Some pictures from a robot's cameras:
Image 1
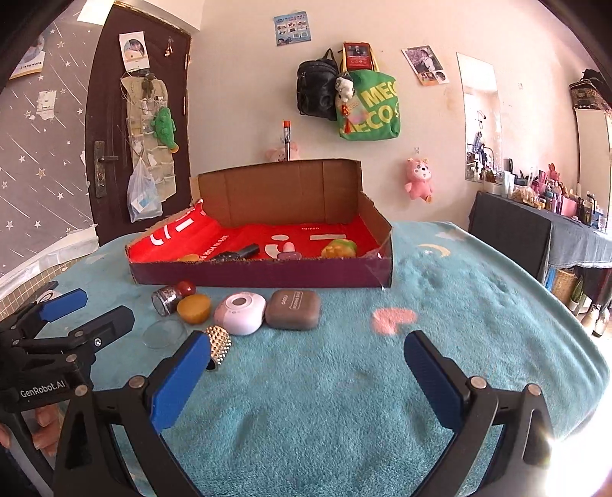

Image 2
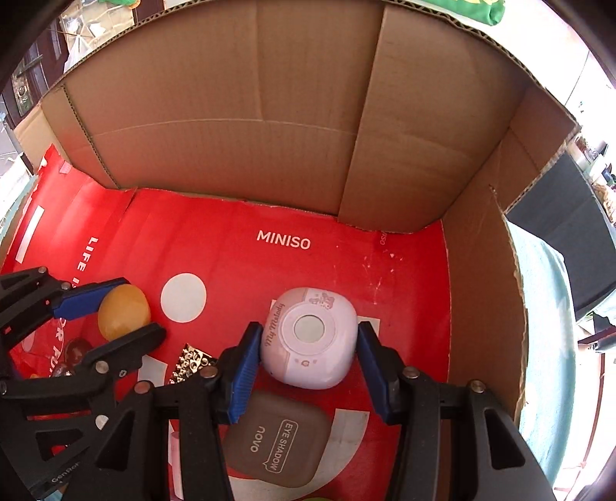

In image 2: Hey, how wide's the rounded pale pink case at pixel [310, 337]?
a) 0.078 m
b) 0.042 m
b)
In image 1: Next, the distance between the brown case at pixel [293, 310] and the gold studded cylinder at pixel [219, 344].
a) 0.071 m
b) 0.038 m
a)
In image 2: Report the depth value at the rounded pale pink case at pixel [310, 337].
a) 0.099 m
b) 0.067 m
a)
